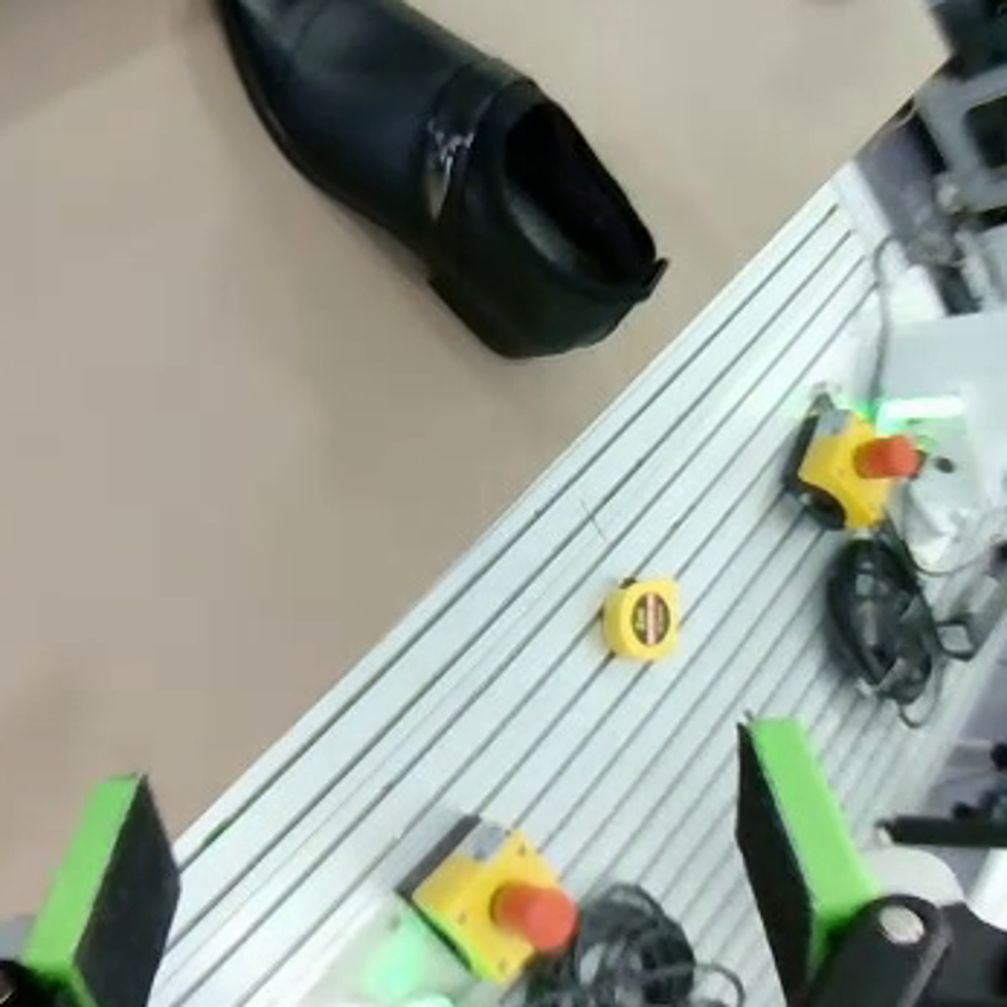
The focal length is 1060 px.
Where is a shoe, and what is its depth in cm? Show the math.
Pixel: (384, 108)
Endpoints: (351, 206), (487, 59)
Apparent size = √((487 − 351)² + (206 − 59)²) = 200 px
True size ≈ 9.5 cm
Depth = focal length × true size ÷ apparent size = 1060 × 9.5 ÷ 200 = 50.4 cm
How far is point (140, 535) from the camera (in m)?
0.438
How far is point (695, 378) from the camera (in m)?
0.834
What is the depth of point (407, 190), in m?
0.472
